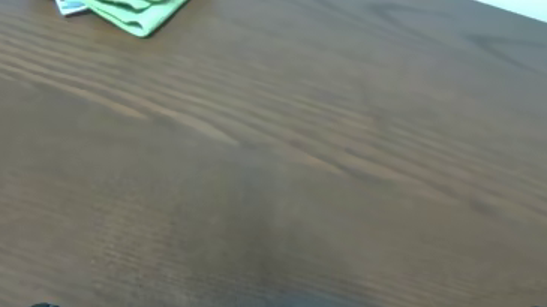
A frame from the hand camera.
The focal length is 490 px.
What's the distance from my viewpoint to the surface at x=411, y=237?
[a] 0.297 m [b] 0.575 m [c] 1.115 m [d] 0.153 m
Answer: [a] 0.297 m
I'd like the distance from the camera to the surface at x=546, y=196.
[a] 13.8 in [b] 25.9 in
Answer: [a] 13.8 in
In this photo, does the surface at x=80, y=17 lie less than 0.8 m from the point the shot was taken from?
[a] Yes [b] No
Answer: [a] Yes
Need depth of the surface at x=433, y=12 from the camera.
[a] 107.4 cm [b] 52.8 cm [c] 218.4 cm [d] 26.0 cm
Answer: [b] 52.8 cm
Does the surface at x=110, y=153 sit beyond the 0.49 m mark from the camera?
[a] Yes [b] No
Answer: [b] No
